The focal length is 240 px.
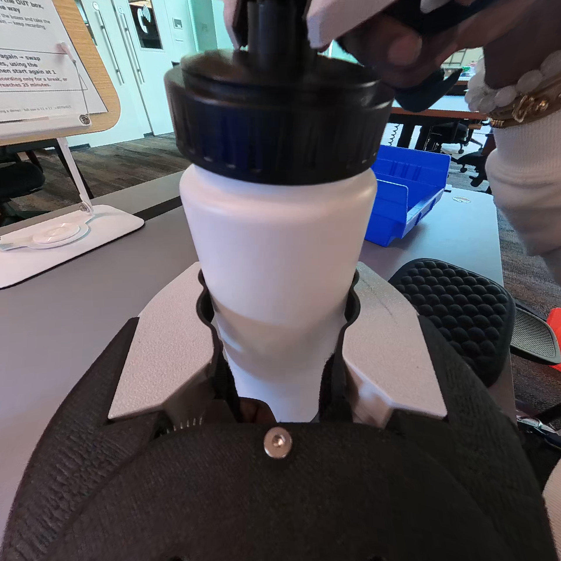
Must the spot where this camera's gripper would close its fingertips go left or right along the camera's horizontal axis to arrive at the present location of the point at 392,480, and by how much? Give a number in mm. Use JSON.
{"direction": "right", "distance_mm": 22}

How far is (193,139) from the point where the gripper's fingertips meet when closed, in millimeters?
91

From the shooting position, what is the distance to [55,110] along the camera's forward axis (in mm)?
319

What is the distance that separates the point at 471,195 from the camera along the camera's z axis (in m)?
0.546

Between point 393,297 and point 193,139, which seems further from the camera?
point 393,297

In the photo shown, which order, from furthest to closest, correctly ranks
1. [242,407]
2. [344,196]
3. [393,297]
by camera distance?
1. [242,407]
2. [393,297]
3. [344,196]

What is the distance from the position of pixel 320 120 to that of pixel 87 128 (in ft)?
1.528

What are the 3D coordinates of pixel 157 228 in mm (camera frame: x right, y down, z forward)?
(-222, -93, 425)

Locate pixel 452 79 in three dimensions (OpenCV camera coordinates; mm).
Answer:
(99, -116, 135)

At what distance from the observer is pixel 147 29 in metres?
3.735

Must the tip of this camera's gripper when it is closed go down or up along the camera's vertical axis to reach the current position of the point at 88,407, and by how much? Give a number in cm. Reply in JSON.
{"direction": "down", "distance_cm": 4.2}

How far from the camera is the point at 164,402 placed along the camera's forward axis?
6.0cm

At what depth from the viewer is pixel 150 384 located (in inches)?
2.56

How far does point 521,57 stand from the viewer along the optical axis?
138mm

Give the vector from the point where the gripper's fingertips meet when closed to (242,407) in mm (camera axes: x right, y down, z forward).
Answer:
(-23, 89, 4)

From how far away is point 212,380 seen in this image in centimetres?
7.1

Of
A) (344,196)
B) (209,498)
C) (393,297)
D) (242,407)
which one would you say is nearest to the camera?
(209,498)

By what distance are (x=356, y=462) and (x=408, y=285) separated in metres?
0.277

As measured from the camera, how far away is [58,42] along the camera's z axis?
0.314 metres

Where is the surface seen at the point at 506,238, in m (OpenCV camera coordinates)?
(1.687, -0.316, 1.759)

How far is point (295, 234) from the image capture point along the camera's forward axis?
2.59 inches

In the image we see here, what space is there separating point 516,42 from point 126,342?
0.248 meters

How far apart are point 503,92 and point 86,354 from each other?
39.7 centimetres

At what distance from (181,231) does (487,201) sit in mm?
648

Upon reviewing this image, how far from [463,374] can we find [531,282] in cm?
194.4

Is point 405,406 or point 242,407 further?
point 242,407
